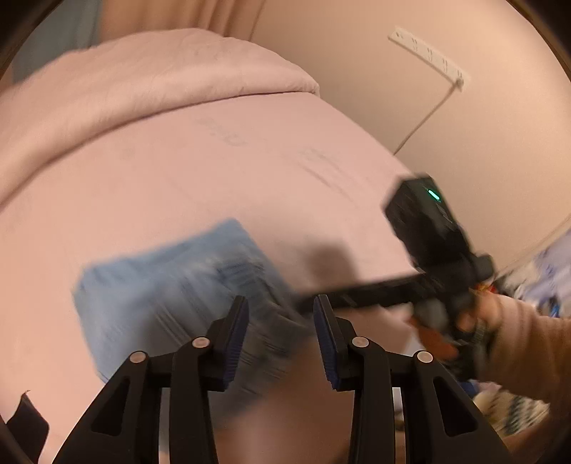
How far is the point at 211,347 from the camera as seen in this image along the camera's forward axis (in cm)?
7.3

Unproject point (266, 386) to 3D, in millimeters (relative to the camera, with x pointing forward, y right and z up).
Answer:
(207, -21, -162)

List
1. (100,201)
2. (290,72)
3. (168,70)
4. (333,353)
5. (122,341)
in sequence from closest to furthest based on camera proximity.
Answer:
(333,353)
(122,341)
(100,201)
(168,70)
(290,72)

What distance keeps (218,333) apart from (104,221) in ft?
0.919

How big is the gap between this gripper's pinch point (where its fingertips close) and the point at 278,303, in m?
0.134

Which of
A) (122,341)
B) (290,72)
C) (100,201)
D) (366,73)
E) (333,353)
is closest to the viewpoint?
(333,353)

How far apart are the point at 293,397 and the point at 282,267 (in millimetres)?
168

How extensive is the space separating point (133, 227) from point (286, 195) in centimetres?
24.4

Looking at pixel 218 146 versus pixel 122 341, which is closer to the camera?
pixel 122 341

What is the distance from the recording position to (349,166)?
477mm

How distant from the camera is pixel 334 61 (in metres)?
0.789

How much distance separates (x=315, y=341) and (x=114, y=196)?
35.4cm

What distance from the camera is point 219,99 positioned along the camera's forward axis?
45.6cm

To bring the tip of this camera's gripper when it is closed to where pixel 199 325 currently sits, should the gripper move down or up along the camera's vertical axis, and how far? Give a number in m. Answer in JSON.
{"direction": "down", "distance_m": 0.057}

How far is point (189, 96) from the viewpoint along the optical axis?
1.176 feet

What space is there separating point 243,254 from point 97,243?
209mm

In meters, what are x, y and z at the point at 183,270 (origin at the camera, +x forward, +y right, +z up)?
(0.239, -0.121, -0.034)

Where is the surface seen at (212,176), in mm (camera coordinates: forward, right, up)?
(333, -119, 106)

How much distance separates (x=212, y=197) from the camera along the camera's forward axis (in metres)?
0.312

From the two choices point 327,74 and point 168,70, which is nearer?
point 168,70

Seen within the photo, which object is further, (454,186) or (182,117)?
(454,186)

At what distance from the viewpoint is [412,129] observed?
778 mm

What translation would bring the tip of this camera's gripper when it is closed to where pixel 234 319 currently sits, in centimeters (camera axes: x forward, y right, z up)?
(-3.6, -2.3, -0.1)

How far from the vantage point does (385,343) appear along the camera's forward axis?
280 millimetres

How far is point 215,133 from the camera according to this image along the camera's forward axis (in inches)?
15.36

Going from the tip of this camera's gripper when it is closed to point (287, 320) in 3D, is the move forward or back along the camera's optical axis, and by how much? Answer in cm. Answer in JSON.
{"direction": "forward", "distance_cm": 11.9}

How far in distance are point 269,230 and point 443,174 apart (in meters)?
0.936
